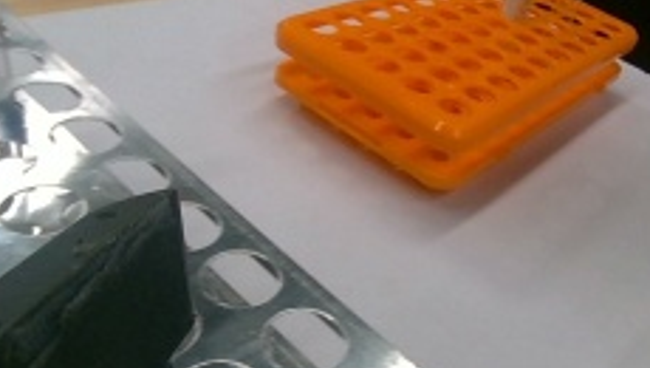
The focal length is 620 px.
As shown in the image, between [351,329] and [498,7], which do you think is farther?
[498,7]

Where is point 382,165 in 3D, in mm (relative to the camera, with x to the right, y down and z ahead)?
(32, -10, 324)

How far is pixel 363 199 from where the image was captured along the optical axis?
300mm

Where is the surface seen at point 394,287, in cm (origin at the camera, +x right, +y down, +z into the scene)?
(3.0, 4.4, 25.7)

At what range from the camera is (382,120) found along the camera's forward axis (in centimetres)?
31.9

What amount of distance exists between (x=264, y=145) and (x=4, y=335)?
26.6cm

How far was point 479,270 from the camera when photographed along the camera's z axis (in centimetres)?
27.1

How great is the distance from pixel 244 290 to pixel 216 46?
0.275 m

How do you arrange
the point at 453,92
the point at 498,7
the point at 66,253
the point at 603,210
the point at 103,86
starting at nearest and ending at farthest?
the point at 66,253 → the point at 453,92 → the point at 603,210 → the point at 103,86 → the point at 498,7

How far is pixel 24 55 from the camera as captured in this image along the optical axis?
0.713 ft

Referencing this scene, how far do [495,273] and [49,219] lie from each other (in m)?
0.185

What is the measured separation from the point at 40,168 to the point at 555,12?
0.352m

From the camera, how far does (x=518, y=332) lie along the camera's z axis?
0.802 feet

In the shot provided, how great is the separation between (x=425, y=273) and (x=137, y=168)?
0.443ft

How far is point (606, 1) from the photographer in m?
1.068

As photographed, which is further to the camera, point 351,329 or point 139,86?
point 139,86

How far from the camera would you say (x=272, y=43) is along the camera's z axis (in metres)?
0.414

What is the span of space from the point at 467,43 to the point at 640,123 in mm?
157

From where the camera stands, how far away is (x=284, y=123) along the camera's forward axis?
1.123 ft

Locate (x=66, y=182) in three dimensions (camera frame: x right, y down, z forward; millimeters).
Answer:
(-66, 0, 170)

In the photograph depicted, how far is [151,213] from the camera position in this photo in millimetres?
83

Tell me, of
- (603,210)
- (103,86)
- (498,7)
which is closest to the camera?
(603,210)

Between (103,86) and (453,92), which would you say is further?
(103,86)
